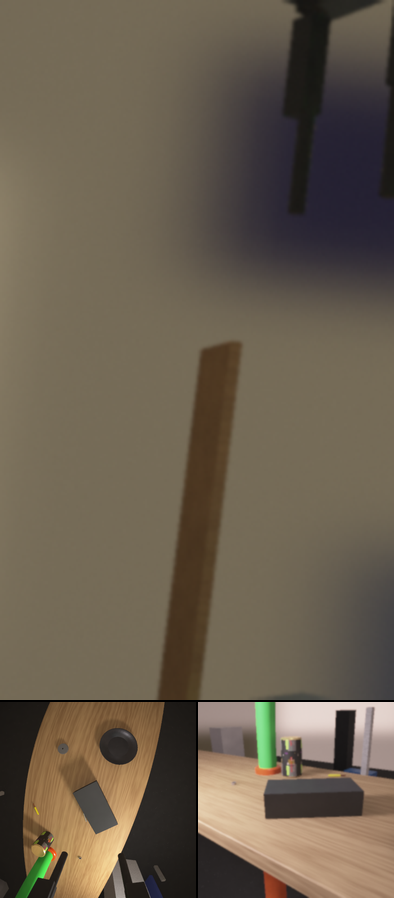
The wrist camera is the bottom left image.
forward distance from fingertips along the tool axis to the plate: 32.8 cm
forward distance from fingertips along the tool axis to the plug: 32.2 cm
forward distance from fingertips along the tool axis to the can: 23.0 cm
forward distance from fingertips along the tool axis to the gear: 31.5 cm
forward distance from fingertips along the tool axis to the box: 28.3 cm
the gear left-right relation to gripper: Left
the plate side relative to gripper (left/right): Right
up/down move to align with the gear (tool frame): 21.6 cm up
